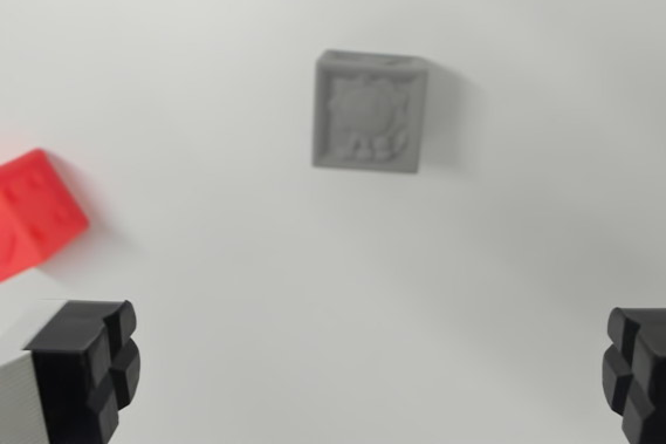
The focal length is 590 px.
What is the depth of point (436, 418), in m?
0.397
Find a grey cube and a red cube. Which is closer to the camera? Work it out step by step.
Grey cube: pixel (370, 95), depth ≈ 28.9 cm
Red cube: pixel (42, 218), depth ≈ 32.5 cm
Comparison: 28.9 < 32.5
Closer: grey cube
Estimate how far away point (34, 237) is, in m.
0.315
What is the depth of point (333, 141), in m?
0.295
